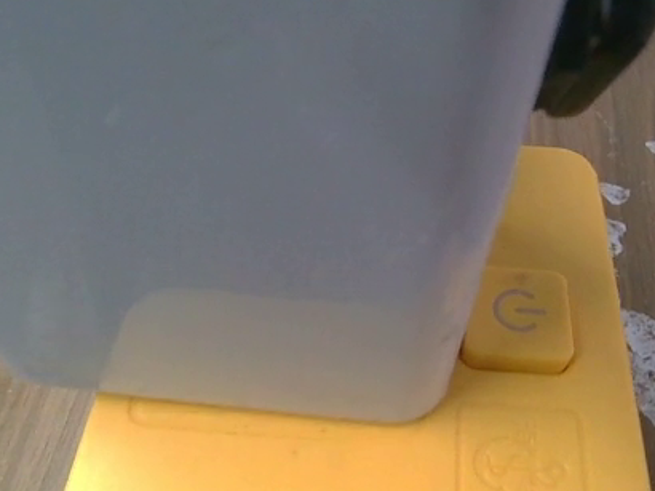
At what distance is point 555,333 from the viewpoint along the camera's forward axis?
7.1 centimetres

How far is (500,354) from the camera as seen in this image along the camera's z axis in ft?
0.227

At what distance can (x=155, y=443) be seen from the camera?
67 millimetres

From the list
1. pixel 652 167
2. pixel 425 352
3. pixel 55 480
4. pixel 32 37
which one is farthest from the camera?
pixel 652 167

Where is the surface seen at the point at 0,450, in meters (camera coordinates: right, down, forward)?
(-0.091, 0.057, 0.173)

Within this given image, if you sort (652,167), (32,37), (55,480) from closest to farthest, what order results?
(32,37), (55,480), (652,167)

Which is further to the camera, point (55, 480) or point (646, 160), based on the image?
point (646, 160)

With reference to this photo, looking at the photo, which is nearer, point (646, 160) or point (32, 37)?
point (32, 37)

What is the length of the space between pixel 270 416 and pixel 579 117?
0.195 meters

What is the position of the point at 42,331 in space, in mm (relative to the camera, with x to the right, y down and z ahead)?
(-28, 8, 62)

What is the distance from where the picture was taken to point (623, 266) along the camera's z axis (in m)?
0.182

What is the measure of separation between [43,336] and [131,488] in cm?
1.8

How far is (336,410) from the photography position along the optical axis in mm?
65

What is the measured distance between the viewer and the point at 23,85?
3.8 centimetres

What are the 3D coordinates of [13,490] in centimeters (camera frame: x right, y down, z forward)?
(-8.4, 6.5, 16.4)

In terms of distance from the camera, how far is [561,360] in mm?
69

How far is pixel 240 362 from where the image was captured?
0.061 meters

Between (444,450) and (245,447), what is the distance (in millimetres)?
21

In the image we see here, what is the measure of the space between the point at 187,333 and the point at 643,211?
0.177m

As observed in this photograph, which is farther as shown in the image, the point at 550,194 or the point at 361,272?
the point at 550,194

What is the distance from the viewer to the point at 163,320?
0.057 metres

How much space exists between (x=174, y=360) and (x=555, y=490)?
0.133 ft
